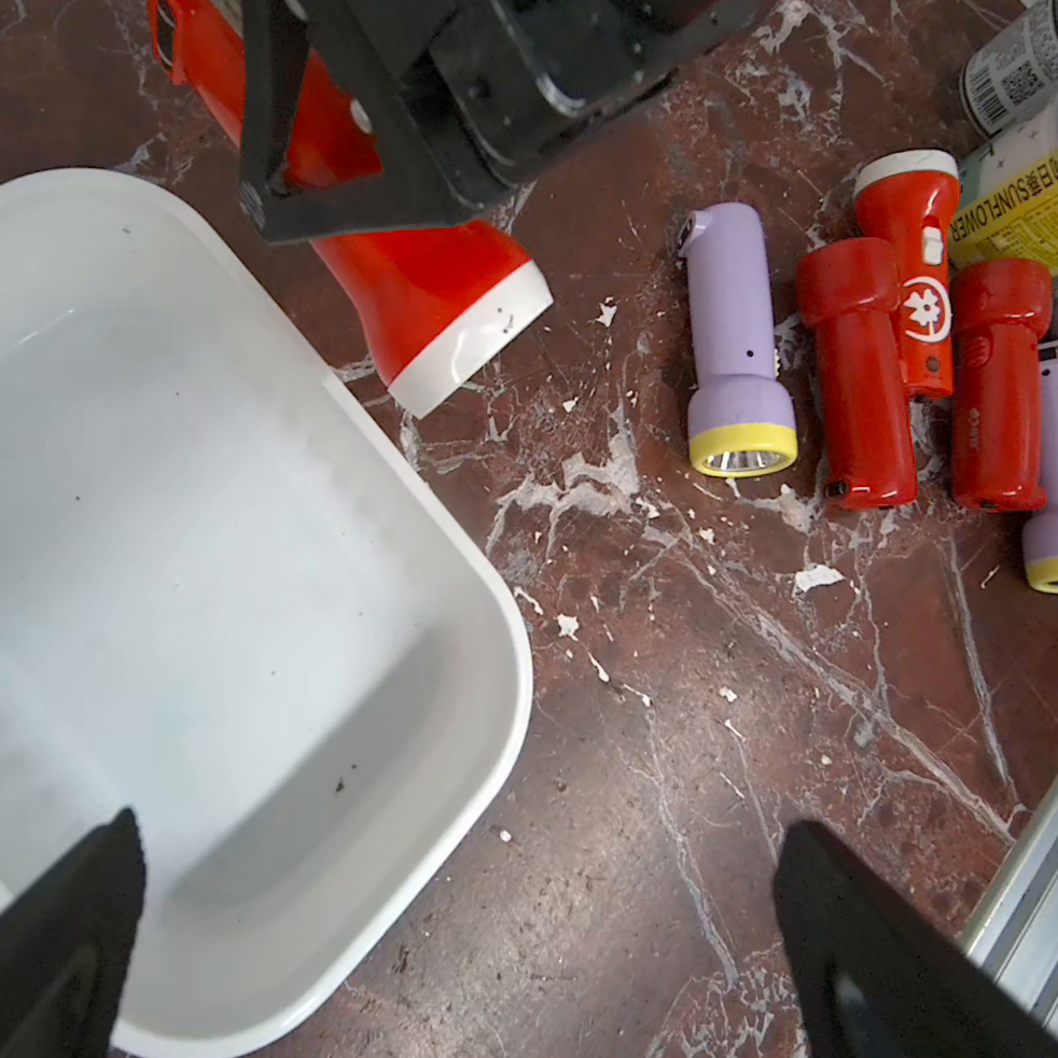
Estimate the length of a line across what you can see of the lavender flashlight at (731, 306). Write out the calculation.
Real size ~ 12.4 cm
Edges: (724, 204), (745, 477)
Size in pixels = sqrt((745 - 724)**2 + (477 - 204)**2) = 274 px
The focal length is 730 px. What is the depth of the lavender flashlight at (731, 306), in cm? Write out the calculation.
Depth = focal length * real size / size in pixels = 730 * 12.4 / 274 = 33.0 cm
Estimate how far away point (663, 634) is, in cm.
32.9
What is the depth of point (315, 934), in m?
0.231
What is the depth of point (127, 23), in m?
0.330
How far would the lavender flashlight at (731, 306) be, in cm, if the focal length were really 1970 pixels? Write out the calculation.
Depth = focal length * real size / size in pixels = 1970 * 12.4 / 274 = 89.2 cm
